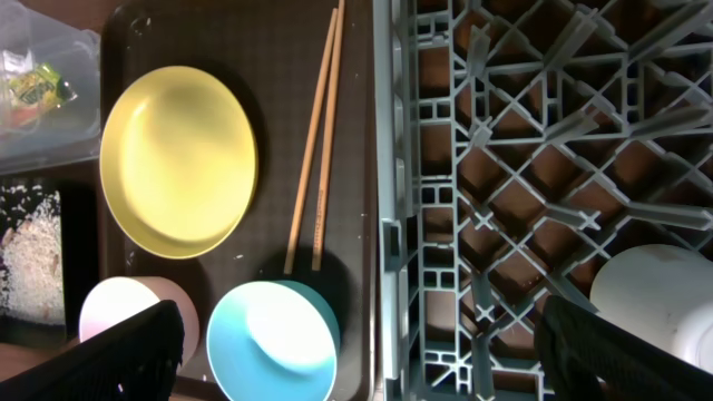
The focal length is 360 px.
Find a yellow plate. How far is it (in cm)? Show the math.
Pixel: (179, 154)
Edges: (178, 67), (178, 257)
Size in pixels = 257 - 67 = 190 px
Actual size ≈ 18.6 cm
Distance = focal length · actual size / size in pixels = 360 · 18.6 / 190 = 35.2 cm
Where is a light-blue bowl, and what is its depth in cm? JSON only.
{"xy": [273, 328], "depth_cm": 34.0}
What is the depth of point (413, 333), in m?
0.27
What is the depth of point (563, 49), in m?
0.22
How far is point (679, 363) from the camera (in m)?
0.06
